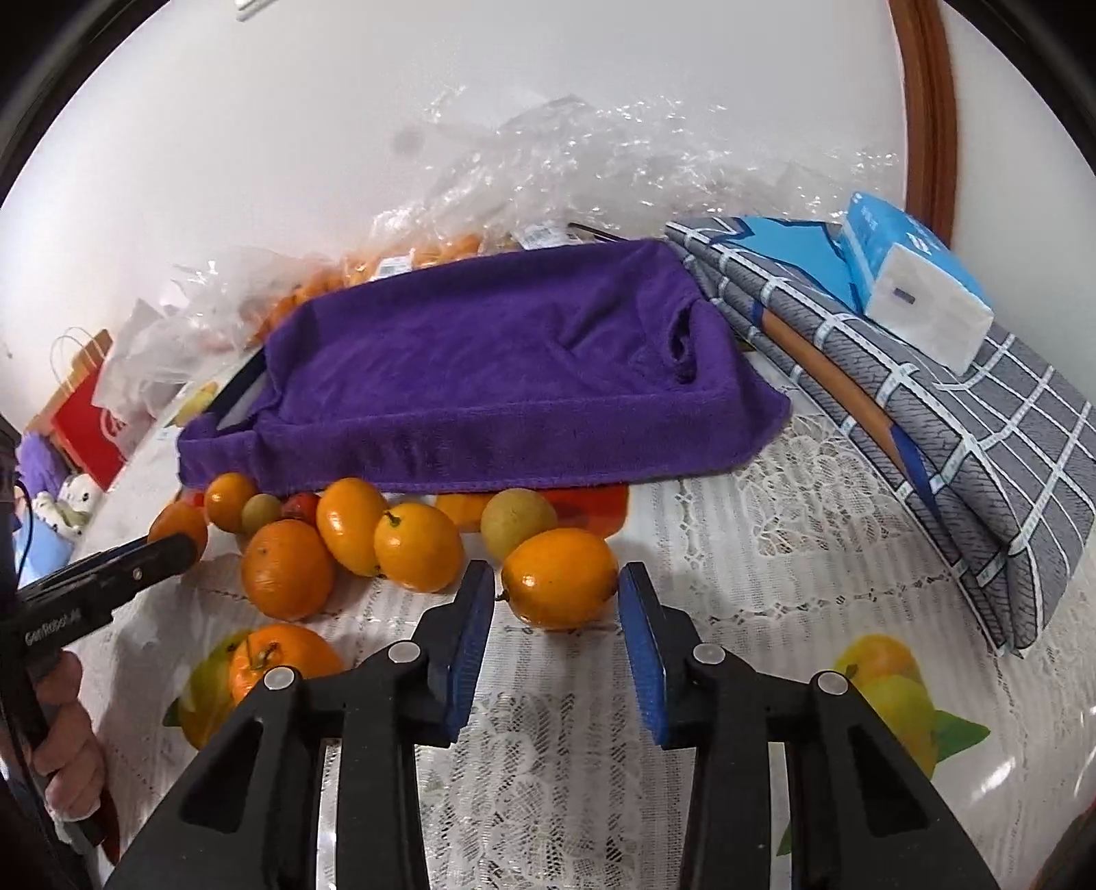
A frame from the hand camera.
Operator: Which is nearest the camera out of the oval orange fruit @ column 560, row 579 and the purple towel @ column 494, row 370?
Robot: The oval orange fruit is the nearer one.
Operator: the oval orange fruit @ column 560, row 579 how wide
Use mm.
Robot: About 35 mm, judging by the image.
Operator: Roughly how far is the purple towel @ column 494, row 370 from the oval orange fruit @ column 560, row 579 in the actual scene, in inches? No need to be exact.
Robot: Straight line: 6 in.
